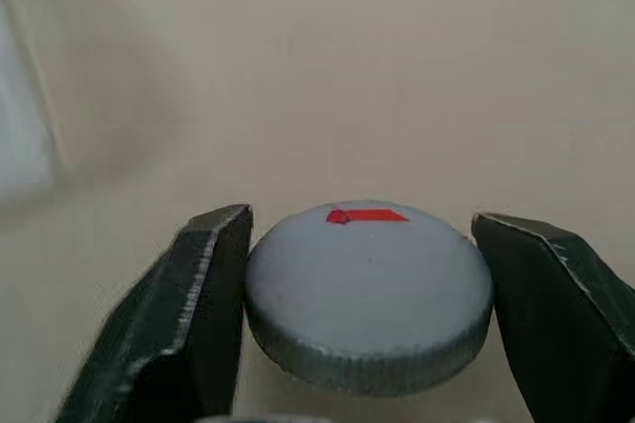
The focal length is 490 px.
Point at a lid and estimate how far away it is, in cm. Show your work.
Position in the image: (368, 292)
Opposite edges: (246, 299), (493, 299)
Span in pixels = 493 - 246 = 247 px
Physical span ≈ 4.2 cm
Distance = focal length * physical span / span in pixels = 490 * 4.2 / 247 = 8.3 cm
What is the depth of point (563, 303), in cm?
6.7
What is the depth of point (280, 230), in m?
0.095
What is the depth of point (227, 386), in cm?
7.3
